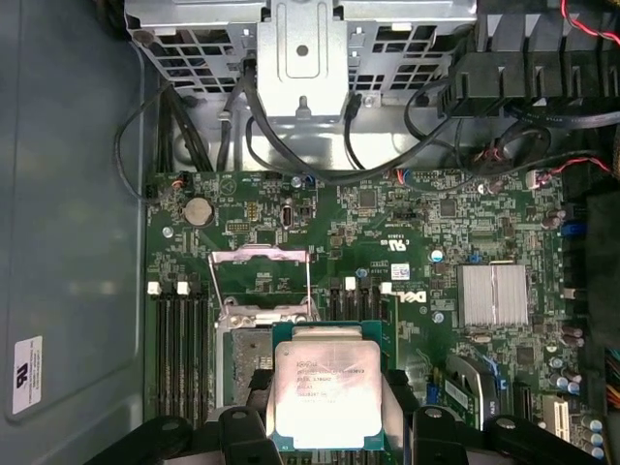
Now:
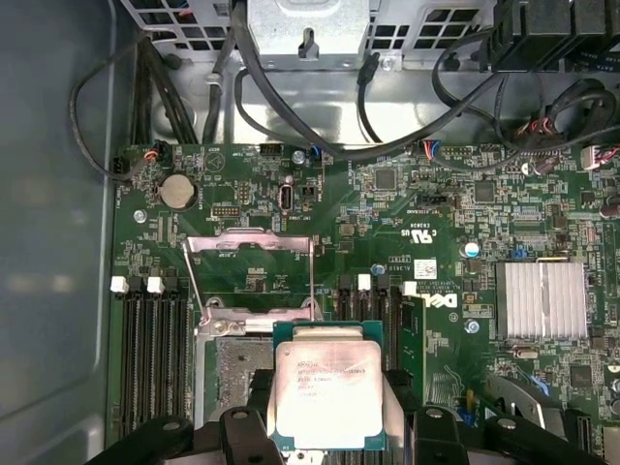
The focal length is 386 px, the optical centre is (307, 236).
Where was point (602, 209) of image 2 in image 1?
[542, 221]
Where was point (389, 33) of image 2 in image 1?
[369, 80]
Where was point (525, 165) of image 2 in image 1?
[481, 185]
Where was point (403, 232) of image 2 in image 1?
[382, 242]
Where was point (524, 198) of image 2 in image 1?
[480, 212]
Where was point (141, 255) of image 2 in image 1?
[169, 263]
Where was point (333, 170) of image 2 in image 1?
[325, 192]
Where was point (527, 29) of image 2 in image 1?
[467, 93]
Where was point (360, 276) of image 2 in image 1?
[347, 278]
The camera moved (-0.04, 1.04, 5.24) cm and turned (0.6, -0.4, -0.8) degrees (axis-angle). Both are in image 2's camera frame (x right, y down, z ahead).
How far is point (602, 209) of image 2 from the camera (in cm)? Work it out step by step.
Match in image 1: (542, 221)
Lens distortion: small
Without the rotation = (542, 221) rotated by (-0.6, 0.4, 0.8) degrees = (546, 228)
Parallax in x = 546 - 602 = -56 px
Pixels from centre = 546 - 307 = 239 px
Depth = (focal length × move right - pixels from centre × move ahead) / parallax = (386 × (-0.04) - 239 × 5.24) / (-56) = (-15.44 - 1252.36) / (-56) = -1267.8 / (-56) = 22.6 cm
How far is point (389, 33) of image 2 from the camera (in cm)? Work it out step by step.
Match in image 1: (369, 80)
Lens distortion: small
Without the rotation = (369, 80) rotated by (-0.6, 0.4, 0.8) degrees = (374, 85)
Parallax in y = 85 - 33 = 52 px
Pixels from centre = 85 - 236 = -151 px
Depth = (focal length × move down - pixels from centre × move ahead) / parallax = (386 × 1.04 - (-151) × 5.24) / 52 = (401.44 - (-791.24)) / 52 = 1192.68 / 52 = 22.9 cm
